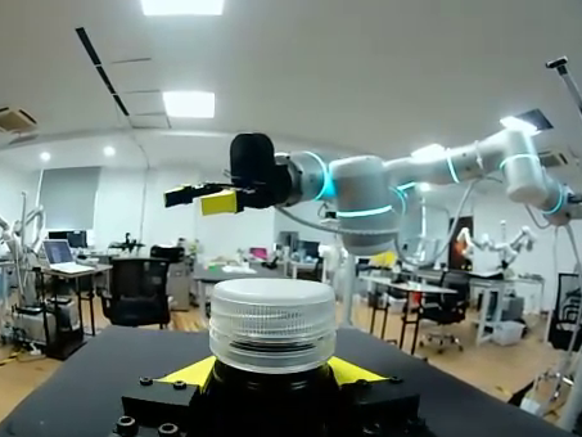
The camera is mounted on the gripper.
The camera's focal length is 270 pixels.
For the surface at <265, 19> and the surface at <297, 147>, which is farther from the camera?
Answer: The surface at <297, 147>
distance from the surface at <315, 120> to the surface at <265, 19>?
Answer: 5.0 feet
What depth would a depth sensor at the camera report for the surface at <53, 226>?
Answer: 10.5 feet
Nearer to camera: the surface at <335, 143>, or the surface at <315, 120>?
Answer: The surface at <315, 120>
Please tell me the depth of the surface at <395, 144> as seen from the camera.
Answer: 10.8 feet
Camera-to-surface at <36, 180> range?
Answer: 10.3 feet
